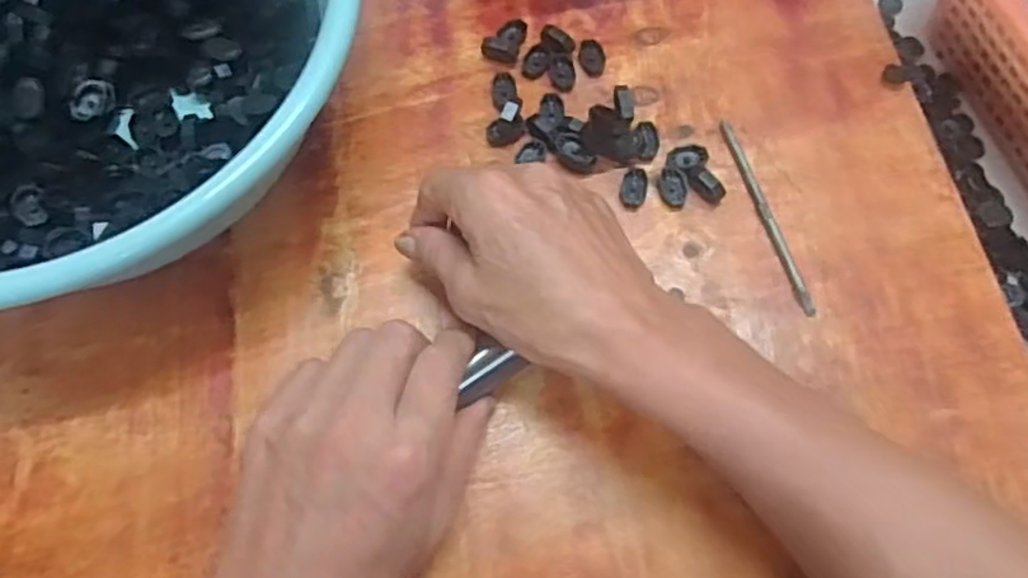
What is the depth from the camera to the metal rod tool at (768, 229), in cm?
40.8
